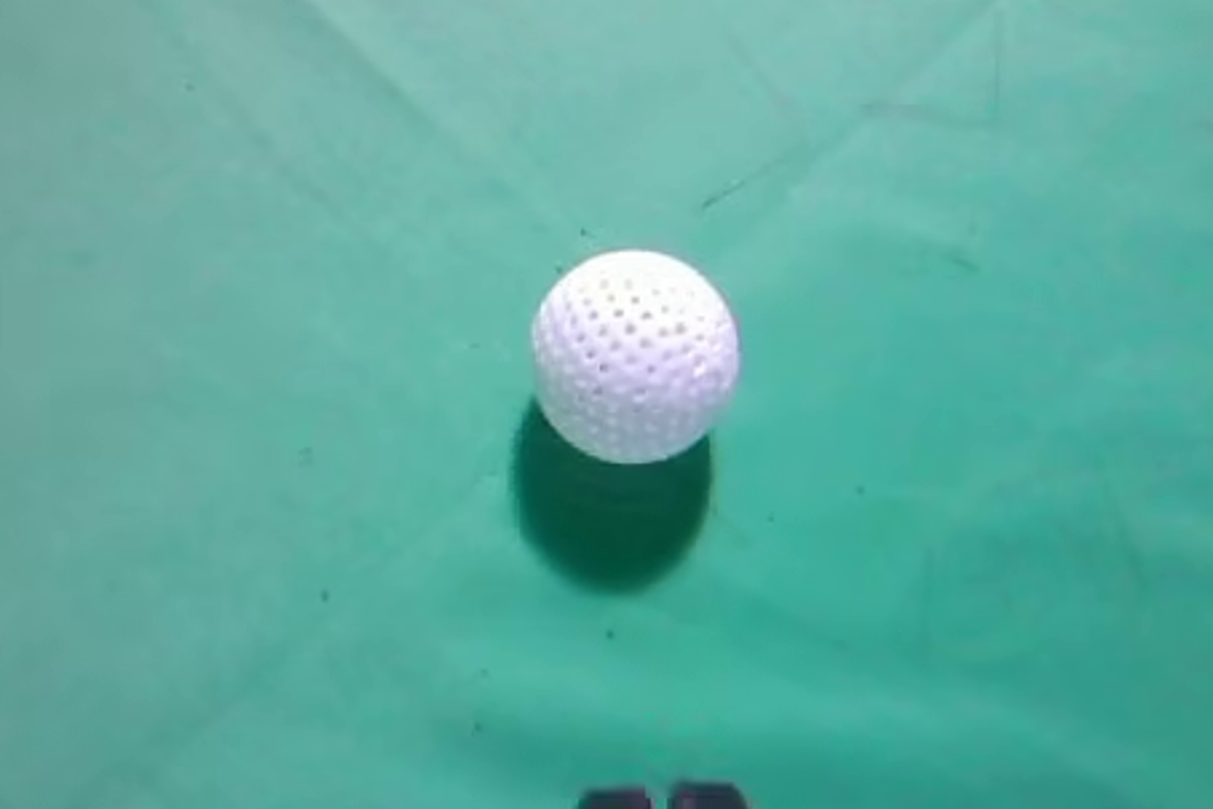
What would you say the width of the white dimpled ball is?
0.037 meters
